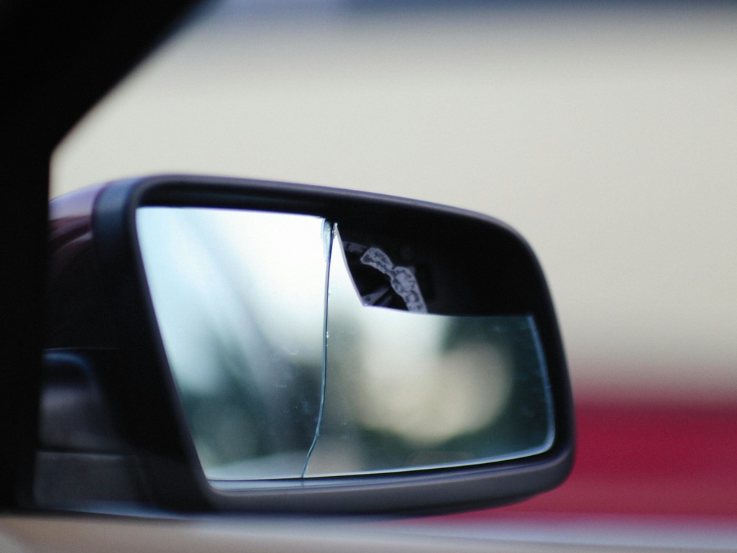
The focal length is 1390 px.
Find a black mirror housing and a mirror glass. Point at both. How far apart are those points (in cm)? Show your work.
Black mirror housing: at (159, 417), depth: about 50.7 cm
Mirror glass: at (333, 352), depth: about 59.7 cm
Difference across the image: about 6.8 cm
Depth difference = 59.7 - 50.7 = 9.0 cm
Distance = sqrt(difference across the image^2 + depth difference^2) = sqrt(6.8^2 + 9.0^2) = 11.3 cm
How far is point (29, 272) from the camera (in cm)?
49.0
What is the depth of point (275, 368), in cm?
57.4
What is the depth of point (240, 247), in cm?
61.1
